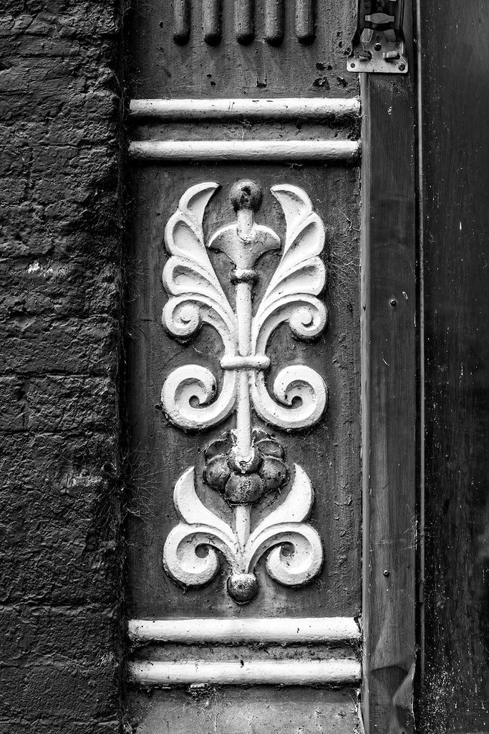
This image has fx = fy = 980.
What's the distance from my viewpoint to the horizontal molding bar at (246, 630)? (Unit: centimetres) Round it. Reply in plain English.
Along the camera's viewing axis, the horizontal molding bar at (246, 630) is 124 centimetres out.

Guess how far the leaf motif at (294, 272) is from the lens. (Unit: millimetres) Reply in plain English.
In this image, the depth of the leaf motif at (294, 272) is roughly 1260 millimetres.

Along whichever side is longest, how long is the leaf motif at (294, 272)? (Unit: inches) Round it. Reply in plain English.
The length of the leaf motif at (294, 272) is about 8 inches.

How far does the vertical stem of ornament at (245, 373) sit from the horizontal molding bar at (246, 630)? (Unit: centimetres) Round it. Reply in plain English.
From the horizontal molding bar at (246, 630) to the vertical stem of ornament at (245, 373) it is 32 centimetres.

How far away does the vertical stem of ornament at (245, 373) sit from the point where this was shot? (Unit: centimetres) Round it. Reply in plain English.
The distance between the lens and the vertical stem of ornament at (245, 373) is 126 centimetres.

